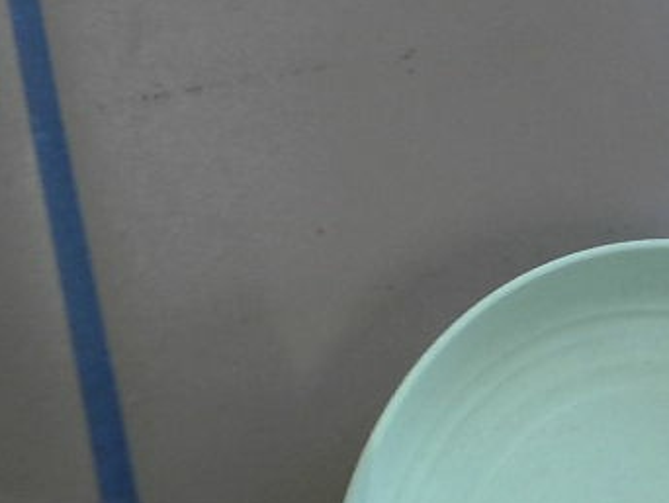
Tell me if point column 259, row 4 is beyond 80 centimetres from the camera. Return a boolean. False
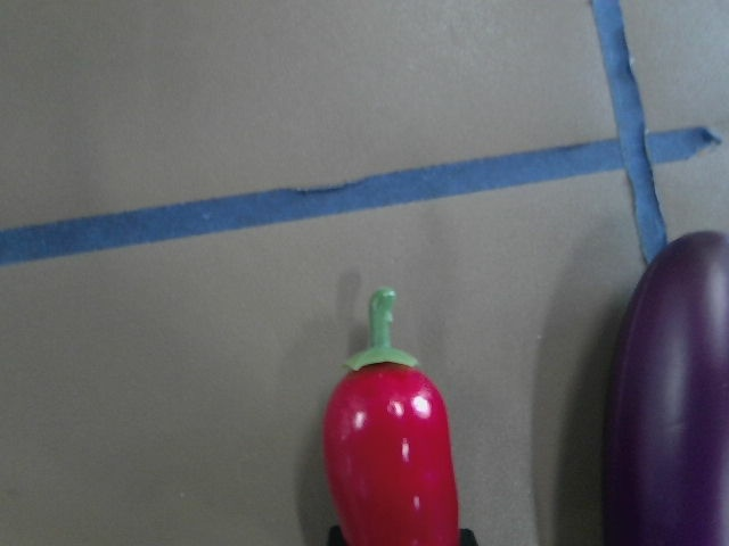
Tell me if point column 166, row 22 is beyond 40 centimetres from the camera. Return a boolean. False
